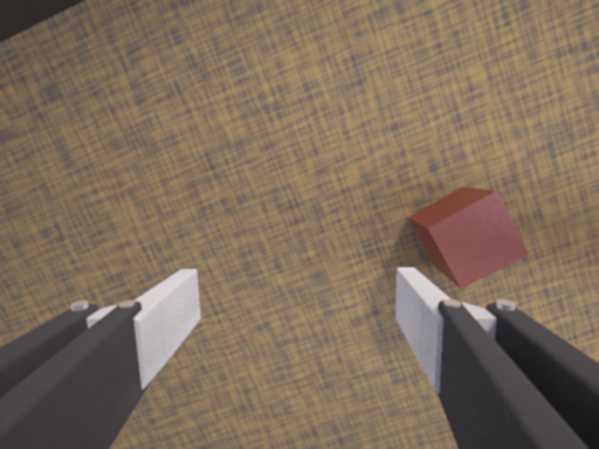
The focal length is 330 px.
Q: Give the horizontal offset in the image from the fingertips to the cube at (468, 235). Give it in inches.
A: It comes to 4.5 in to the right.
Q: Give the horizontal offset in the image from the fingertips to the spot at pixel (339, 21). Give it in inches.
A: It comes to 1.0 in to the right.
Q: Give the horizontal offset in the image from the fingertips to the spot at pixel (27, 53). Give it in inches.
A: It comes to 9.1 in to the left.
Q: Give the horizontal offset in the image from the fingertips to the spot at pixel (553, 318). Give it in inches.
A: It comes to 8.6 in to the right.
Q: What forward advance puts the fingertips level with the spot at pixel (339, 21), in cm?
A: Approximately 14.3 cm.
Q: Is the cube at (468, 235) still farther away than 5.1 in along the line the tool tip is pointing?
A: No
